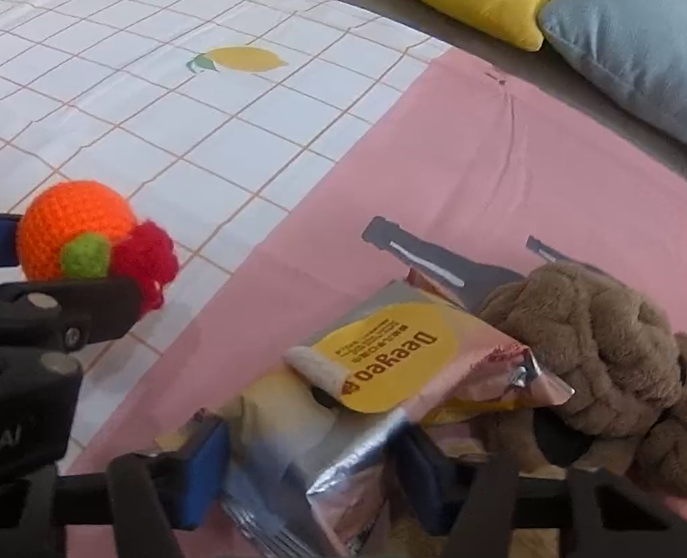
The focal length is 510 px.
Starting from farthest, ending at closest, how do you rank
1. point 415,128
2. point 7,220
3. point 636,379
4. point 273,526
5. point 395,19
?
point 395,19 → point 415,128 → point 636,379 → point 7,220 → point 273,526

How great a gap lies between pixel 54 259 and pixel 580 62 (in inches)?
17.48

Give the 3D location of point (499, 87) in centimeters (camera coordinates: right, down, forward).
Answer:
(12.1, -14.9, 36.6)

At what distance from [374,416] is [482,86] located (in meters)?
0.313

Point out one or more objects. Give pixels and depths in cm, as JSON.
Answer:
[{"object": "knotted brown plush", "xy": [616, 365], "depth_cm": 16.5}, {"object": "Deeyeo tissue pack", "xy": [377, 362], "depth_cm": 12.8}]

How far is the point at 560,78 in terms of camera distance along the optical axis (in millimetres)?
415

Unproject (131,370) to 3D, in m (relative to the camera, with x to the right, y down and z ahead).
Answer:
(-0.081, 0.034, 0.182)

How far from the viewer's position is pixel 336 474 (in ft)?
0.364

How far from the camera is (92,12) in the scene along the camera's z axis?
0.352 m

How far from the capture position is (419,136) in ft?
0.997

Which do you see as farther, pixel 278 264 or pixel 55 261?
pixel 278 264

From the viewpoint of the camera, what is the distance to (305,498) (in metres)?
0.108

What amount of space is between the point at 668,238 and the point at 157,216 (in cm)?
31.9

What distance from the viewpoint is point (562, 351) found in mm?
167

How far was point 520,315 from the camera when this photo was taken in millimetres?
181

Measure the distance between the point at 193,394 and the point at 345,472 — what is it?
9.0 cm

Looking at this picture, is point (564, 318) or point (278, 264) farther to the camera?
point (278, 264)

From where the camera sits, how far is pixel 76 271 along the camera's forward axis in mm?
129
